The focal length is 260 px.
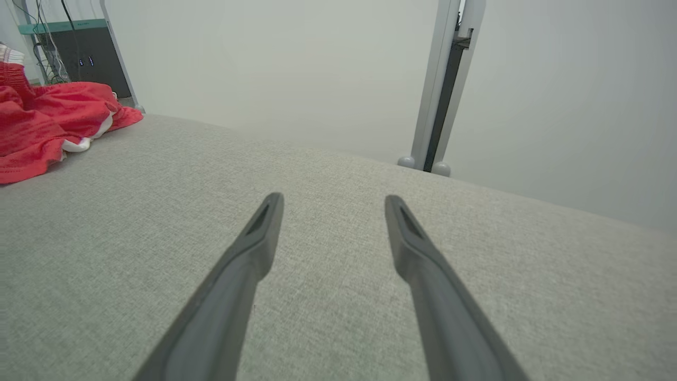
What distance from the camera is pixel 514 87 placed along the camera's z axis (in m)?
0.445

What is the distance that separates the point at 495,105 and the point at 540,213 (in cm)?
31.0

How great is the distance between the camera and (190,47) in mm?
703

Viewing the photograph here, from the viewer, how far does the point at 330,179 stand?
268mm

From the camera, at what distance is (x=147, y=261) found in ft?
0.549

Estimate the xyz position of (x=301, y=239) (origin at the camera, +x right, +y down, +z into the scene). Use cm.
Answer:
(-2.6, 3.8, 18.8)

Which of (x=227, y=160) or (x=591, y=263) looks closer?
(x=591, y=263)

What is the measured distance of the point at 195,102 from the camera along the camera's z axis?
0.802 metres

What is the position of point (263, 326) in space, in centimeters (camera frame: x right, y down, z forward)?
(-3.9, 7.3, 13.4)

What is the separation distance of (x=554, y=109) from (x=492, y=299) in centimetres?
44.8

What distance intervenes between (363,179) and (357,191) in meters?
0.028

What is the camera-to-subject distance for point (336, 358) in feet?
0.400

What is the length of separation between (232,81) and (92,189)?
1.799ft

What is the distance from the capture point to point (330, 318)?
13.8 centimetres

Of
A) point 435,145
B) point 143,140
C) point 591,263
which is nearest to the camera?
point 591,263

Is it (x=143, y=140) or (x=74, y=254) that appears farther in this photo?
(x=143, y=140)

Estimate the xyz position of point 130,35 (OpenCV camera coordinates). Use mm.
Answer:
(-652, -477, 782)

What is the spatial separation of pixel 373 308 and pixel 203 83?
0.818m

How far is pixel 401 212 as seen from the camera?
0.095m

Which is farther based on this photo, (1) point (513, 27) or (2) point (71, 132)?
(1) point (513, 27)

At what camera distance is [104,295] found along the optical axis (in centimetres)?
14.6

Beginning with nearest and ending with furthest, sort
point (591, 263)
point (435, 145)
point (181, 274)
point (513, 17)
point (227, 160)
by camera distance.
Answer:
point (181, 274) < point (591, 263) < point (227, 160) < point (513, 17) < point (435, 145)

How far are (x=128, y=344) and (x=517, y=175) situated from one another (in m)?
0.612
